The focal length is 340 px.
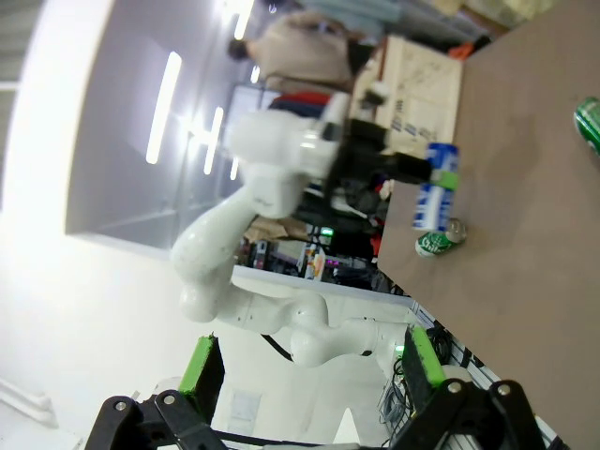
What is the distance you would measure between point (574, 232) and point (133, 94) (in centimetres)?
251.5

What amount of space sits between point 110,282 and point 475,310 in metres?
1.700

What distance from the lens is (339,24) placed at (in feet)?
6.353

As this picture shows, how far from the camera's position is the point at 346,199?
1.754 meters

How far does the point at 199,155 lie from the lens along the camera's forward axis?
3459 millimetres

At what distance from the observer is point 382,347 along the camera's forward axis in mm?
866

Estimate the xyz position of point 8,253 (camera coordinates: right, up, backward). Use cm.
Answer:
(-180.2, -12.9, -152.1)

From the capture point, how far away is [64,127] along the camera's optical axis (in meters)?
1.482

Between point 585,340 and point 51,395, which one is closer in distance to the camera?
point 585,340

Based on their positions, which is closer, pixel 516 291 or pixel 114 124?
pixel 516 291

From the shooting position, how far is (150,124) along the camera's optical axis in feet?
7.812

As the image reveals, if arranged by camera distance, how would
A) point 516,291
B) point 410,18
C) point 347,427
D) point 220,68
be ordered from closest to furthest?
1. point 516,291
2. point 347,427
3. point 410,18
4. point 220,68

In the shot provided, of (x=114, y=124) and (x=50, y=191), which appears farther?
(x=114, y=124)

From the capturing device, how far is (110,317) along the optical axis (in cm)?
160.7

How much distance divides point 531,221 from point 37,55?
2408 mm

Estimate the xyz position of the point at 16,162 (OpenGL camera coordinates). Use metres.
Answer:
(-1.696, 0.411, -1.469)

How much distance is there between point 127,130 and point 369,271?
7.098 ft

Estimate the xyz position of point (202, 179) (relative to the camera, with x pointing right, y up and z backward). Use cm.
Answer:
(-114.0, 59.4, -369.1)

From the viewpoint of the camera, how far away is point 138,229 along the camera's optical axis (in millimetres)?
2438

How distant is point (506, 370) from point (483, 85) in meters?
0.550

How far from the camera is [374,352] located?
2.882 feet

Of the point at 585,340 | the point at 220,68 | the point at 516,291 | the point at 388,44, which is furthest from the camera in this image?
the point at 220,68

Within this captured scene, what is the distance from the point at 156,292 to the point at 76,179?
2.658ft
